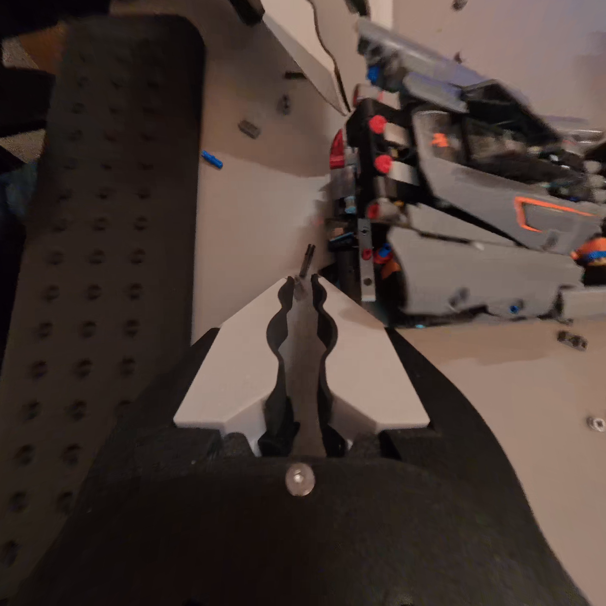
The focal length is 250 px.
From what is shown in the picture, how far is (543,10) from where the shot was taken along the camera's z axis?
0.778 ft

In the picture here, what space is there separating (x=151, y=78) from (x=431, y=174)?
0.697 ft

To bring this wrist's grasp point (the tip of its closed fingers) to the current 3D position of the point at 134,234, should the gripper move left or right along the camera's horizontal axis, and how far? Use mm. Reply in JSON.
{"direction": "left", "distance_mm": 104}

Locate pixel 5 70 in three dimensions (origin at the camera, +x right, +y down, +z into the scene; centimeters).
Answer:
(-34.2, -26.7, 29.2)

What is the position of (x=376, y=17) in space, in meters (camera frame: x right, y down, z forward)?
(0.038, -0.150, 0.134)

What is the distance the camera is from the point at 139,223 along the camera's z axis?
158 millimetres

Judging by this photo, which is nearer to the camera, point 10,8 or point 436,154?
point 436,154

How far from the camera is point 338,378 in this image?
0.075m

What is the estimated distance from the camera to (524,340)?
0.571ft

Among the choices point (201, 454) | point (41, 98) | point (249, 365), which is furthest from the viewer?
point (41, 98)

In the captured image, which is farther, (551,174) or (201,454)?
(551,174)

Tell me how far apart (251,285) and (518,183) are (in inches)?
5.69

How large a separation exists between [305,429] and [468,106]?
0.171 meters

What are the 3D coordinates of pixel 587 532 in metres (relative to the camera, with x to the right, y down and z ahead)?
(0.169, 0.136, 0.151)

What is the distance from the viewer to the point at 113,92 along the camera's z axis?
6.89 inches

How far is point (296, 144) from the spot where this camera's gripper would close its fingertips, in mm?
118

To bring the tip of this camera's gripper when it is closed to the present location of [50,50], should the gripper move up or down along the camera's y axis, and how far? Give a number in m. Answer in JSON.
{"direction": "up", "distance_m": 0.423}

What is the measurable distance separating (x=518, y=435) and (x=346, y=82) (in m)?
0.291

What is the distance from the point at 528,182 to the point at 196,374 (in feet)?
0.458

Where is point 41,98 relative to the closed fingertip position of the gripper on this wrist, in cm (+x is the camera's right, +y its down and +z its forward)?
(-30.6, -22.5, 14.4)

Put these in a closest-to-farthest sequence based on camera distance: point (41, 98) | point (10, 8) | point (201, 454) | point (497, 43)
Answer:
point (201, 454)
point (10, 8)
point (497, 43)
point (41, 98)

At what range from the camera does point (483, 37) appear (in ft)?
0.746

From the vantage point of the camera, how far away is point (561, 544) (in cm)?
14.9

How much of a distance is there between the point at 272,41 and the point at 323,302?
25.1 cm

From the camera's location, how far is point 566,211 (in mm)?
104

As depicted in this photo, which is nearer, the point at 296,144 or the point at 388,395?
the point at 388,395

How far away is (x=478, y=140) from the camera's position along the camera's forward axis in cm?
8.7
